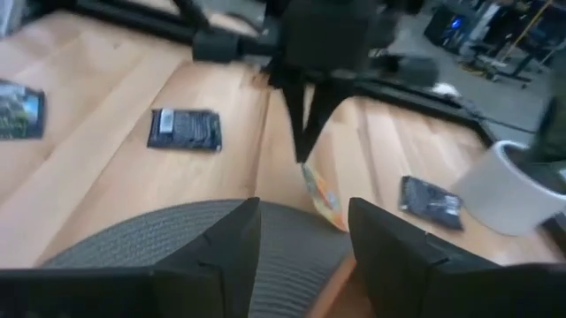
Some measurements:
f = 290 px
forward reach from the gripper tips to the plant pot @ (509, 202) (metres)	0.182
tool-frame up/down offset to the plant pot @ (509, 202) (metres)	down: 0.098
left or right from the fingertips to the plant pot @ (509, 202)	right
